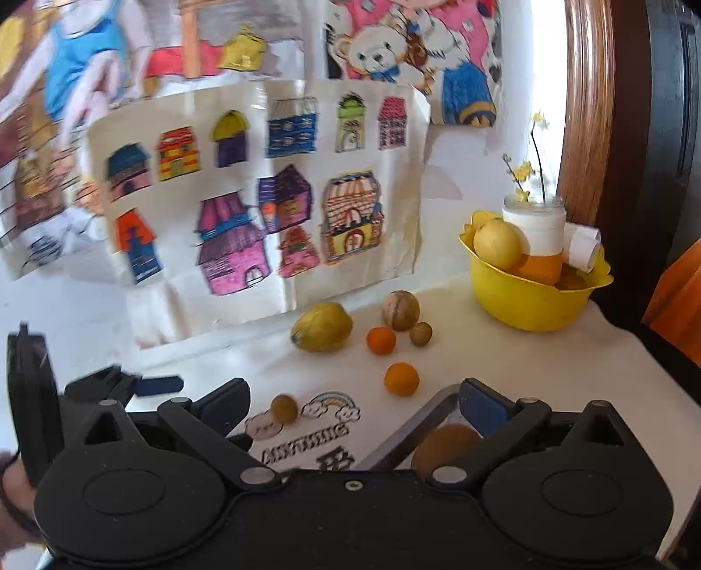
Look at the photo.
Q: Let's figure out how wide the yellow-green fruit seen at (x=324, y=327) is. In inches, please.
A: 2.6in
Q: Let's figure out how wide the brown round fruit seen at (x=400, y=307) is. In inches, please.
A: 1.8in
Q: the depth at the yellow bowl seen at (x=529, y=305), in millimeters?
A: 346mm
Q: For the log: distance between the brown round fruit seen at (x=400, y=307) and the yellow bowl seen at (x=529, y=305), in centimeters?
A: 15.8cm
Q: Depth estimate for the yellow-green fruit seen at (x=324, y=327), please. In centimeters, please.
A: 36.0cm
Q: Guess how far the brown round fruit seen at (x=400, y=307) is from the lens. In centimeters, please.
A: 39.9cm
